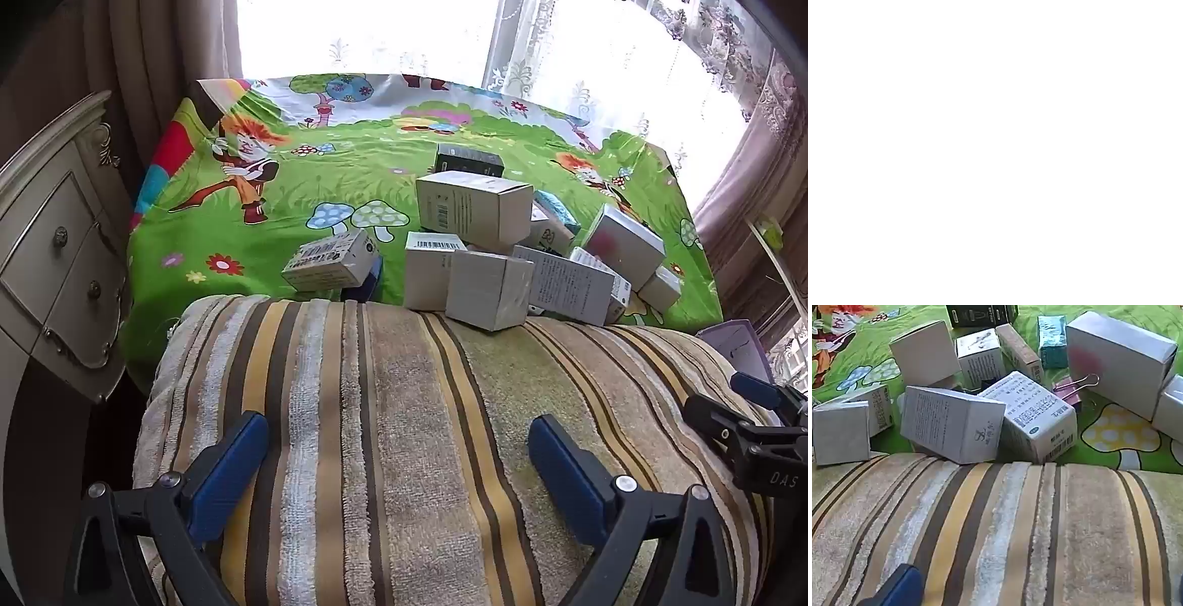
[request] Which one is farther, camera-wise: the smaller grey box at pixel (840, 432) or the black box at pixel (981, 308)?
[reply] the black box
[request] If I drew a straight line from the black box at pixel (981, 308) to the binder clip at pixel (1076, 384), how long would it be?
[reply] approx. 18.5 centimeters
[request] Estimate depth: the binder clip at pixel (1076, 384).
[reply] approx. 24.4 centimeters
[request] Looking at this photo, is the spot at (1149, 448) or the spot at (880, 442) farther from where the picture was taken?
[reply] the spot at (880, 442)
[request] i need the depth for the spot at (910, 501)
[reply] approx. 14.8 centimeters
